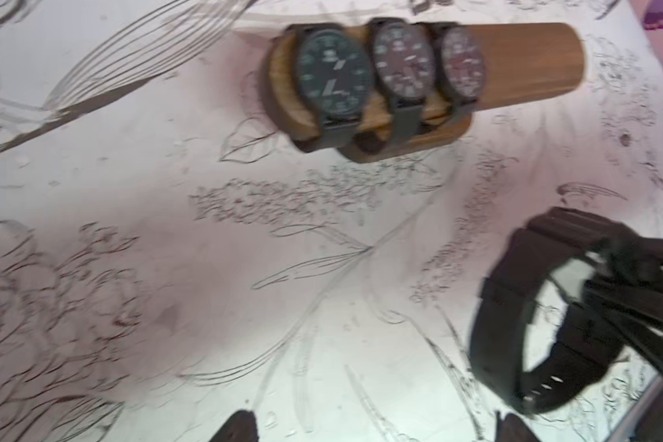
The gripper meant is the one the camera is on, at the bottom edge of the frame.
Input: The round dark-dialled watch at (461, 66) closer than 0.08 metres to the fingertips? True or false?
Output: False.
